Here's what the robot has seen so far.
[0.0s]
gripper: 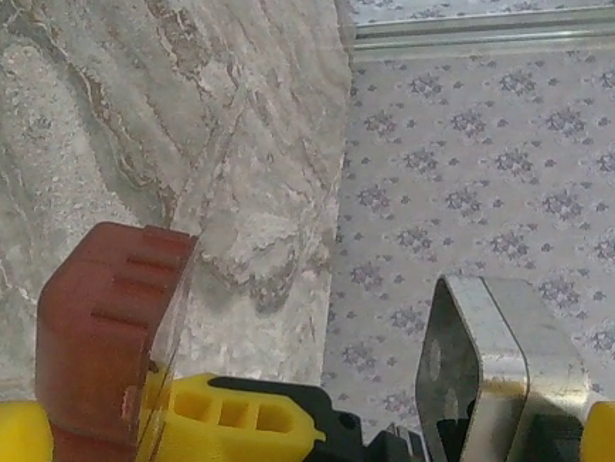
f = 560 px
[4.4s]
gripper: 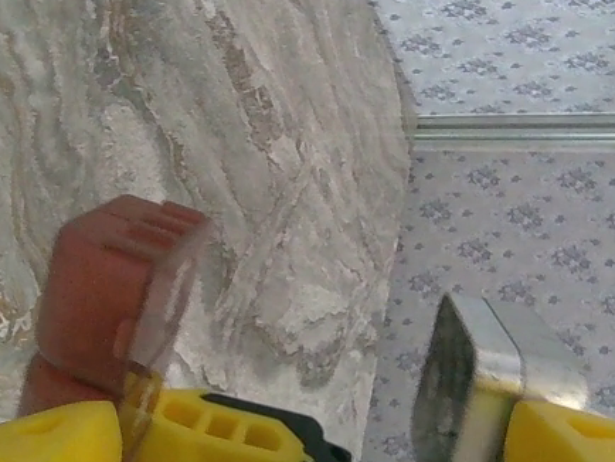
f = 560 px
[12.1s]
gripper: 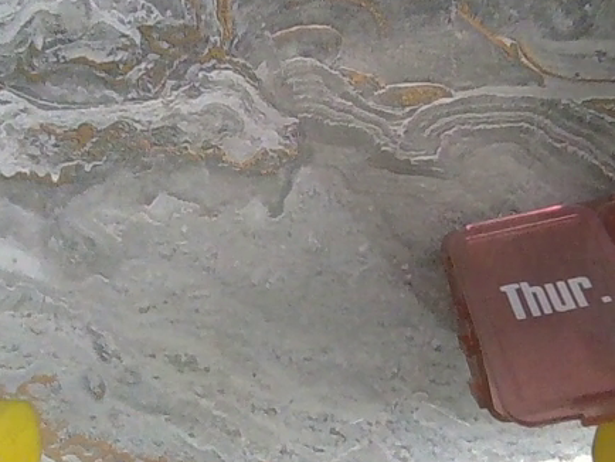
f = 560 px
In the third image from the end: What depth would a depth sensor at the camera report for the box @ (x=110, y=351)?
9.1 centimetres

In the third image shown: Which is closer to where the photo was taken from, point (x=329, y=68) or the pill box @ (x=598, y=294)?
The pill box @ (x=598, y=294)

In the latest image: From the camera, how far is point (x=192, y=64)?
13.4 centimetres

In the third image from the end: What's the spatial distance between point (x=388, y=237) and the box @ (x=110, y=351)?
72.8 centimetres

